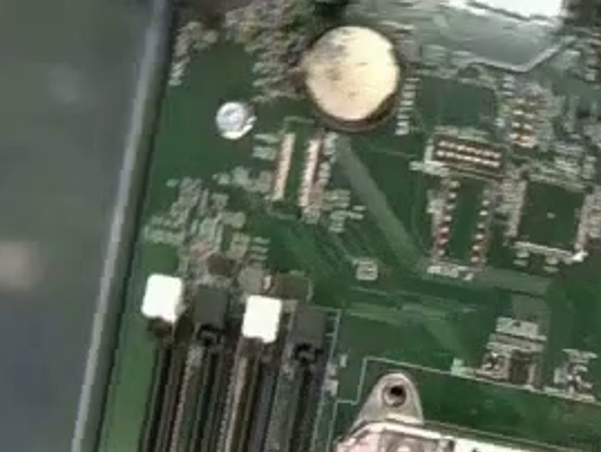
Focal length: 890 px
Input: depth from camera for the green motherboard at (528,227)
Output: 19.5 centimeters.
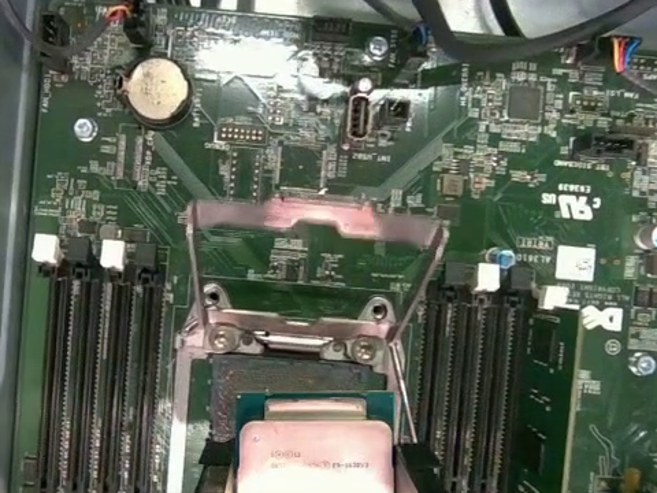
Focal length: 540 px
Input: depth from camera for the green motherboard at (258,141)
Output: 18.1 centimeters.
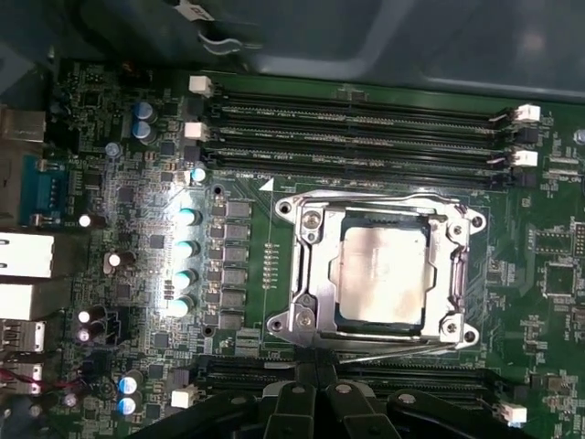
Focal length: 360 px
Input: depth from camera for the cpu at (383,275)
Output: 17.0 centimeters.
